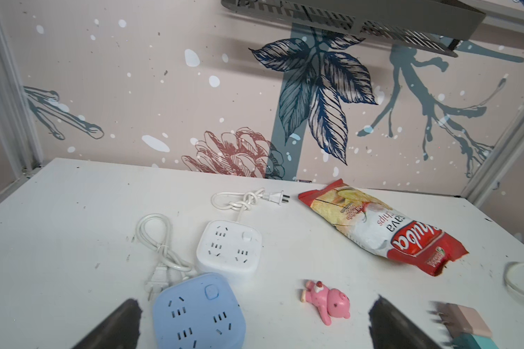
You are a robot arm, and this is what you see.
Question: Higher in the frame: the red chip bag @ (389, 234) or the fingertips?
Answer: In the frame, the red chip bag @ (389, 234) appears higher than the fingertips.

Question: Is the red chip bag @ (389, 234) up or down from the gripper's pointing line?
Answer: It's down in the gripper's frame.

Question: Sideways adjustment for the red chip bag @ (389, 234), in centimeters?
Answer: Maybe 25.8 cm to the right.

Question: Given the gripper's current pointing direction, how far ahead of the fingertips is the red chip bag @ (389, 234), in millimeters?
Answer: Something like 283 mm.

